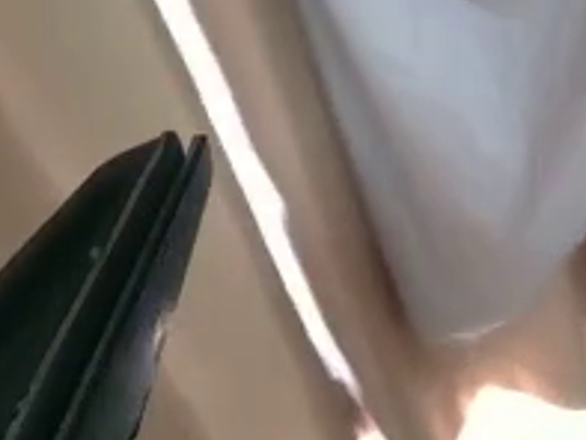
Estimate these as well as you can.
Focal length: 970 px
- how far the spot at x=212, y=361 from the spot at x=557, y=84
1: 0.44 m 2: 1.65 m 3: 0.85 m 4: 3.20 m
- 1
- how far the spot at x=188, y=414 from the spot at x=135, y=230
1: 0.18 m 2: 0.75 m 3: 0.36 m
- 2
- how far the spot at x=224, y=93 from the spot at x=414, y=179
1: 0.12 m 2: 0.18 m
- 1
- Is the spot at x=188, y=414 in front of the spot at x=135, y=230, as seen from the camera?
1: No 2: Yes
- 1
